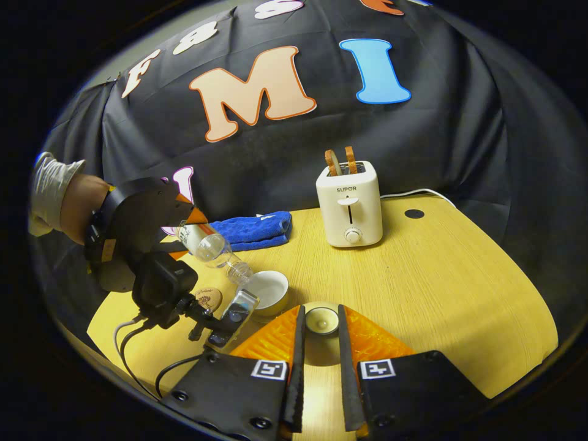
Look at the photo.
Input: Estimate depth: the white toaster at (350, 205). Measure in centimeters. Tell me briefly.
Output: The depth of the white toaster at (350, 205) is 35 centimeters.
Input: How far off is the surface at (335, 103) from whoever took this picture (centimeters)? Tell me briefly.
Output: In this image, the depth of the surface at (335, 103) is roughly 48 centimeters.
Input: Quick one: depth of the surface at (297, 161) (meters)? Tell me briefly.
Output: The surface at (297, 161) is at a depth of 0.61 meters.
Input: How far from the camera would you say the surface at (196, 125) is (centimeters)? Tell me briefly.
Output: The estimated depth of the surface at (196, 125) from the camera is 58 centimeters.
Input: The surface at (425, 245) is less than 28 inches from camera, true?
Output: yes
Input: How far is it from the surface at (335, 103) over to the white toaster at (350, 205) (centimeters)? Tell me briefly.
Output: Going straight from the surface at (335, 103) to the white toaster at (350, 205) covers 38 centimeters.
